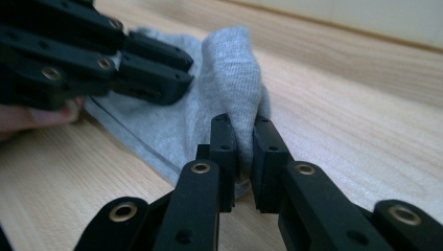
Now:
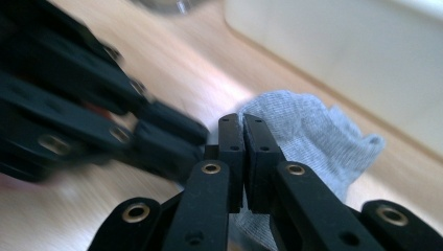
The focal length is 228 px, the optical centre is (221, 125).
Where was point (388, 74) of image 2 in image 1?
out of view
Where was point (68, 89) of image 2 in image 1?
moved
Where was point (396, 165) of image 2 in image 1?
[332, 52]
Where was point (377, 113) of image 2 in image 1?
[310, 12]
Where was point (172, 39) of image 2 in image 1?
[136, 10]
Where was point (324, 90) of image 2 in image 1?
[264, 11]
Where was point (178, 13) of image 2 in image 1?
out of view
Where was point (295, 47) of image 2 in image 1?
out of view
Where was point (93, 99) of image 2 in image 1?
moved
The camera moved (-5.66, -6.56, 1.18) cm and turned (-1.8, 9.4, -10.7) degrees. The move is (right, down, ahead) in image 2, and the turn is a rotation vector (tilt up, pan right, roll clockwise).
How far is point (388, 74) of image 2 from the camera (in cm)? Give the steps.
Match in image 1: out of view, so can't triangulate
Depth by eye: about 13.3 cm
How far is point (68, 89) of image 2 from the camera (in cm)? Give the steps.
Match in image 1: it moved, so can't triangulate
Depth by eye: about 10.6 cm
